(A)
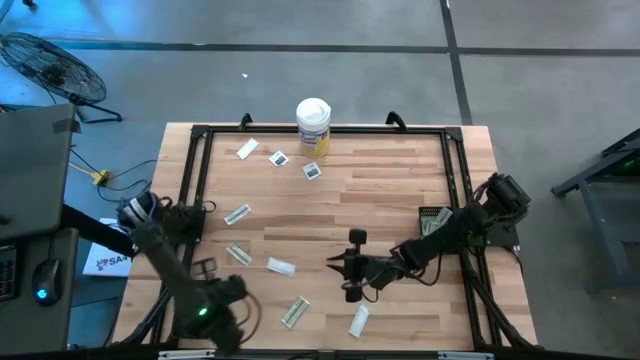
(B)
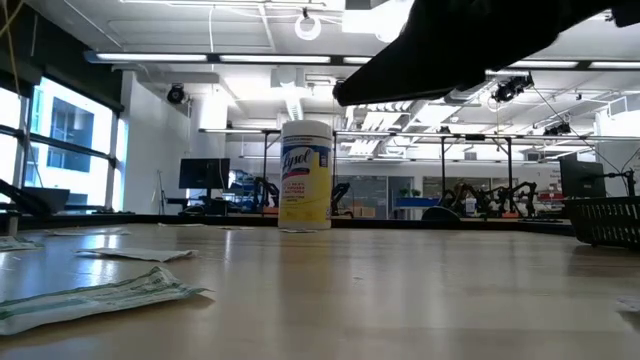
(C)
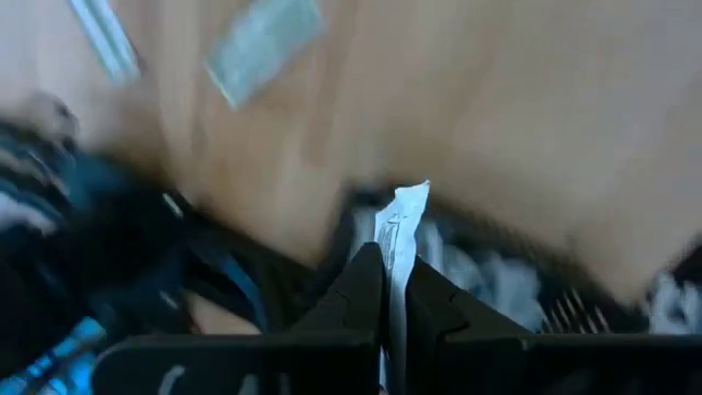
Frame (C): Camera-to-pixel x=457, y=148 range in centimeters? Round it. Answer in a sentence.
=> As far as I can tell, pixel x=457, y=148 is 21cm from the camera.
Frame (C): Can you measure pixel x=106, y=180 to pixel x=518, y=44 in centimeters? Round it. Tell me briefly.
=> As the crow flies, pixel x=106, y=180 to pixel x=518, y=44 is 31cm.
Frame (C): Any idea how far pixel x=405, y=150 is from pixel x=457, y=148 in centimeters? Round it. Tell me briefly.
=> Going straight from pixel x=405, y=150 to pixel x=457, y=148 covers 3cm.
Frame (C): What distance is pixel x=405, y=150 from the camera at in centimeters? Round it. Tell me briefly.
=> Along the camera's viewing axis, pixel x=405, y=150 is 22cm out.
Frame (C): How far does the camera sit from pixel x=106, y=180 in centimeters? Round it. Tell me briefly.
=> The estimated depth of pixel x=106, y=180 from the camera is 29cm.
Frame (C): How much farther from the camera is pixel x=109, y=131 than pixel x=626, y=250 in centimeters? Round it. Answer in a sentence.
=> From the viewpoint, pixel x=109, y=131 is farther than pixel x=626, y=250 by approximately 9cm.
